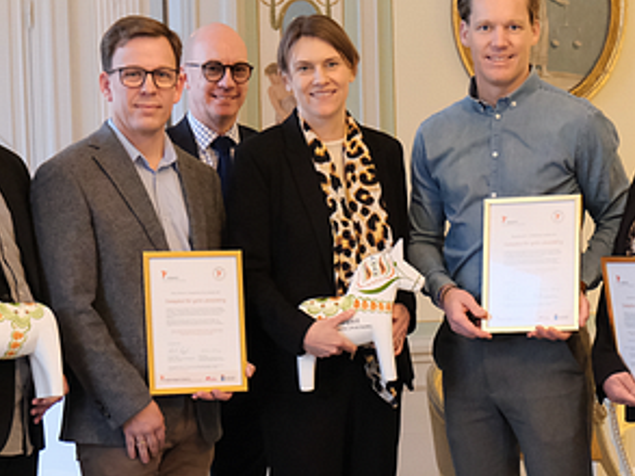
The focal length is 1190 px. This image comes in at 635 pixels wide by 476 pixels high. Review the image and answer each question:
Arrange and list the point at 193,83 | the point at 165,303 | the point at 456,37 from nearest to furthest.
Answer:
the point at 165,303, the point at 193,83, the point at 456,37

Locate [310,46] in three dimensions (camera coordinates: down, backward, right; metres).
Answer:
(-0.45, -2.86, -0.01)

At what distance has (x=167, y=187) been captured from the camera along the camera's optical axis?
2900 mm

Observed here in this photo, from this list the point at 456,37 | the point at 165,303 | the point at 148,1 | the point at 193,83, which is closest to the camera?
the point at 165,303

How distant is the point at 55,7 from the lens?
6.85m

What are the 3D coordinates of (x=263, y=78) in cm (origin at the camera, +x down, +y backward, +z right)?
(-61, -462, -20)

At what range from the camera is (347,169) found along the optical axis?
292 cm

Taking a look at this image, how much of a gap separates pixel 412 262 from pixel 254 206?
19.1 inches

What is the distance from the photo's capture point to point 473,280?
3.02 metres

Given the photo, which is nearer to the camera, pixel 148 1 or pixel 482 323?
pixel 482 323

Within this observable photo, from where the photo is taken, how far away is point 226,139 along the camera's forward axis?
3.50m

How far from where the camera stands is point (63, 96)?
6874 millimetres

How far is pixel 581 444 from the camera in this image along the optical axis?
2956 mm

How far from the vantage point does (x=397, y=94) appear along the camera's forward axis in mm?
4760

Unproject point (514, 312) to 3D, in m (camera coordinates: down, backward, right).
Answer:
(0.18, -2.85, 0.48)

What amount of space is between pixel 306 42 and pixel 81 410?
1.01 meters

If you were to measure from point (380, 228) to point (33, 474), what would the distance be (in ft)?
3.30

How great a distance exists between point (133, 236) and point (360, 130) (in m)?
0.63

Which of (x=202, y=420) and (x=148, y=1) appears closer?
(x=202, y=420)

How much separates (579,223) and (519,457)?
2.19 feet

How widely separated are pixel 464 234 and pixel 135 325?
2.87ft

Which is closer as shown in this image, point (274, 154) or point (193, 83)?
point (274, 154)

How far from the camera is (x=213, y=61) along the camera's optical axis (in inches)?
139
